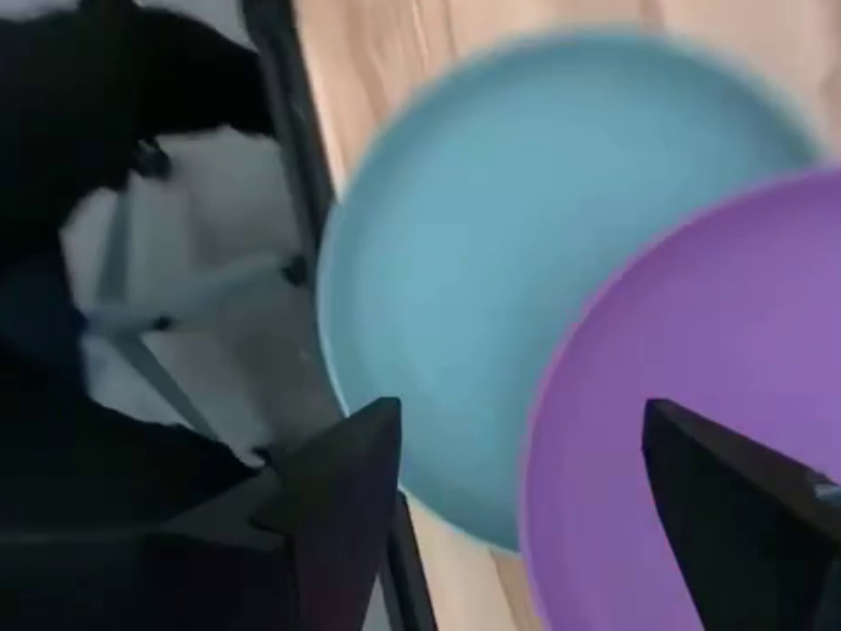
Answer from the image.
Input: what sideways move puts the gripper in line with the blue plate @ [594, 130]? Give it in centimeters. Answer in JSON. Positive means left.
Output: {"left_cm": -3.4}
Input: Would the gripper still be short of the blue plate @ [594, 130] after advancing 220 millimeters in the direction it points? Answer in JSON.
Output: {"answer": false}
